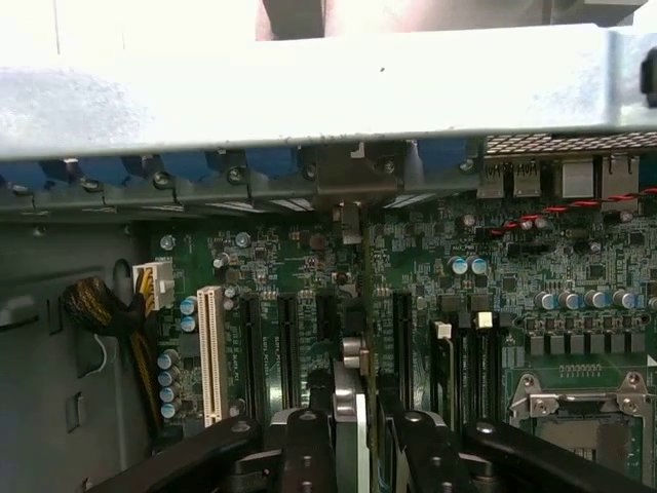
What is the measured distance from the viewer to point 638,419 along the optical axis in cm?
21.5

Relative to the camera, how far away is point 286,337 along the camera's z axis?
0.216 metres

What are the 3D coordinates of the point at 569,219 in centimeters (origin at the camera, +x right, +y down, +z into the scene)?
(12.8, -1.7, 21.1)

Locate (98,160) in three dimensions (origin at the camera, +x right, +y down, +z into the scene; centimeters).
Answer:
(-5.4, -2.2, 9.5)

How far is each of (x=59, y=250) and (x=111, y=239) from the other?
0.121 feet

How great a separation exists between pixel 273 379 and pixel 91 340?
9.2 cm

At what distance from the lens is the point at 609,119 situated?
0.065 metres

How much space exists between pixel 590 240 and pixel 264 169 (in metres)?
0.192

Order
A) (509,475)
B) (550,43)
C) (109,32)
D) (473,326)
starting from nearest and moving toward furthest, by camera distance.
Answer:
(550,43), (509,475), (473,326), (109,32)

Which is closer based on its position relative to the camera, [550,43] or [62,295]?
[550,43]

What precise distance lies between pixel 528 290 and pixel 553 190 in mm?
54

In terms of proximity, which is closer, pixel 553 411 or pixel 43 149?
pixel 43 149

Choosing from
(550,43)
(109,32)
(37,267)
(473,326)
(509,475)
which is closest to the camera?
(550,43)

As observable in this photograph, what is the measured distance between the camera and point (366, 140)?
0.068 metres

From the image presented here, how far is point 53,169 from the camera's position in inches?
4.01

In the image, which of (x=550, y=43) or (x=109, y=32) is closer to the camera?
(x=550, y=43)

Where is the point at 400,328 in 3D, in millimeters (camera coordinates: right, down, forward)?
(39, 41, 214)

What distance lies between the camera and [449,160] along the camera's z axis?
0.098m

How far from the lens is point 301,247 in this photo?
0.715ft

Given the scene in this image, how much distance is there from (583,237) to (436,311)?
0.284ft

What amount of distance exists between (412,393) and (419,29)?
0.200 metres

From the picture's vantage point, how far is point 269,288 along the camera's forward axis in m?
0.219

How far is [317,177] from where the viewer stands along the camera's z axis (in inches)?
4.26
